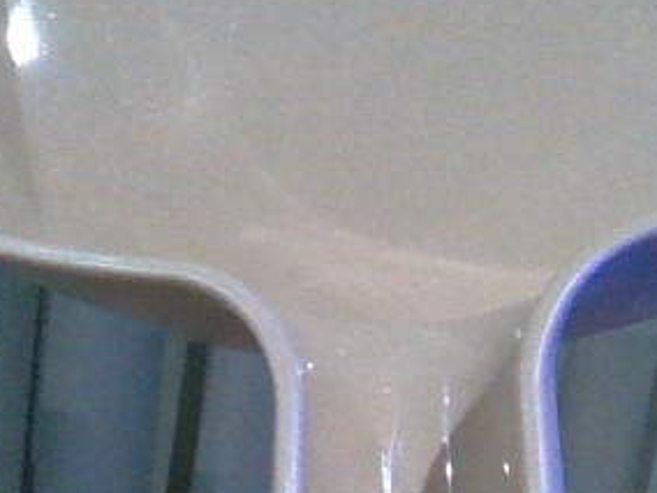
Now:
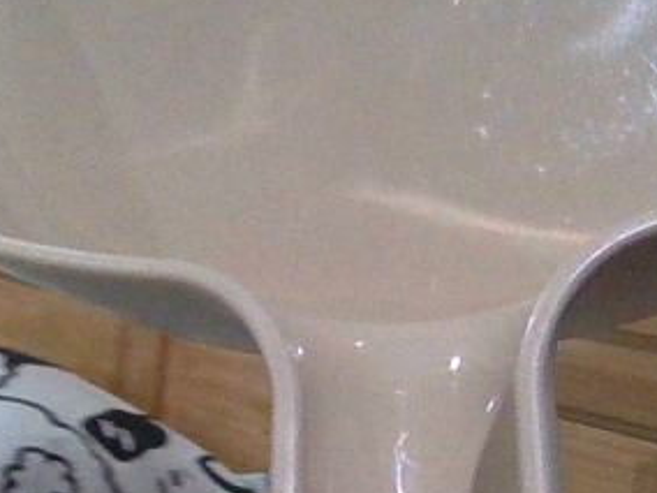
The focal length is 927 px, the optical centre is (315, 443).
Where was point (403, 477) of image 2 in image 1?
[393, 482]
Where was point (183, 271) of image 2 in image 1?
[173, 279]
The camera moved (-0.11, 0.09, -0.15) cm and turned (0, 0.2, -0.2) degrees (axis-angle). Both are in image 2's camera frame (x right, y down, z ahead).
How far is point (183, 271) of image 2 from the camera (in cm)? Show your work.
In image 1: (173, 279)
Lens distortion: small
Corrected for the turn = (173, 279) rotated by (0, -0.2, 0.2) degrees = (170, 278)
Shift in x = 170 − 183 = -13 px
Pixels from centre = 170 − 315 = -145 px
Depth = (focal length × move right − pixels from centre × move ahead) / shift = (927 × (-0.11) − (-145) × (-0.15)) / (-13) = (-101.97 − 21.75) / (-13) = -123.72 / (-13) = 9.5 cm
